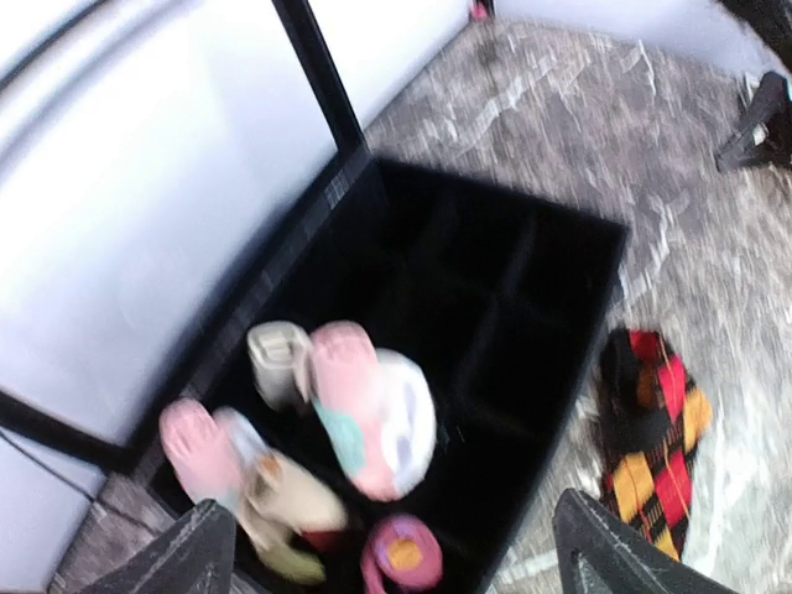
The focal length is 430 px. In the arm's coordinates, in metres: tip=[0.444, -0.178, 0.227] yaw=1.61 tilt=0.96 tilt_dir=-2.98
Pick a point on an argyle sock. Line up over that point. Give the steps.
Argyle sock: at (656, 413)
Spot straight below the gripper: (445, 523)
Offset right in the image ≈ 0.153 m
Offset up in the image ≈ 0.054 m
Image right, in the arm's axes = (cos(yaw), sin(yaw)) = (cos(1.61), sin(1.61)) = (-0.039, 0.999)
Image up, in the arm's axes = (-sin(yaw), cos(yaw)) = (-0.999, -0.039)
Move = offset right × image right + offset up × image up = 0.153 × (-0.039, 0.999) + 0.054 × (-0.999, -0.039) = (-0.060, 0.151) m
Goal = tip + move = (0.444, -0.178) + (-0.060, 0.151) = (0.384, -0.027) m
Distance to move = √((-0.060)² + 0.151²) = 0.162 m
Lined up to begin with (within 0.02 m)? 0.162 ≥ 0.02, so no
